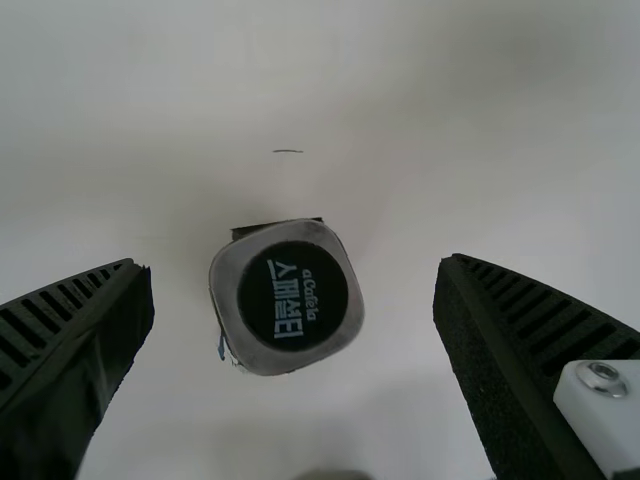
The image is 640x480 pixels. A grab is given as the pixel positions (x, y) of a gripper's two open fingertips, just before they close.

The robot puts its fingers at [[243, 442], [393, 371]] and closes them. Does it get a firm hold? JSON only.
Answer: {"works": false, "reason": "misses"}

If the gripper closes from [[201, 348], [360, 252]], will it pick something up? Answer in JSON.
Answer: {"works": true}

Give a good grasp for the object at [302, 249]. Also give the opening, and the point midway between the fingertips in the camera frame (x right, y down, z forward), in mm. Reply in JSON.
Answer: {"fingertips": [[195, 335], [364, 259]], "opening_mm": 79, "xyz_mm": [-16, 27, 168]}

